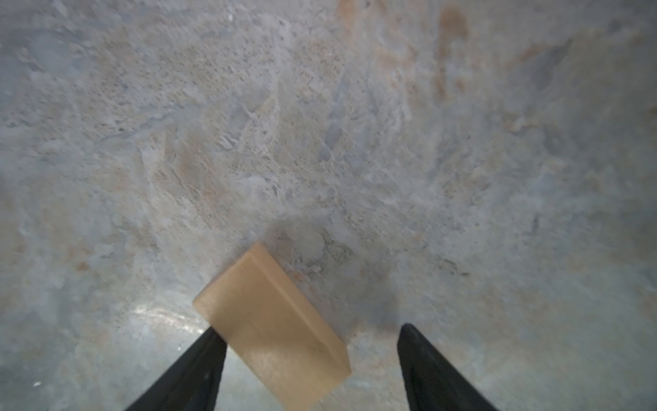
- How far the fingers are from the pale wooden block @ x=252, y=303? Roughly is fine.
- approx 3 centimetres
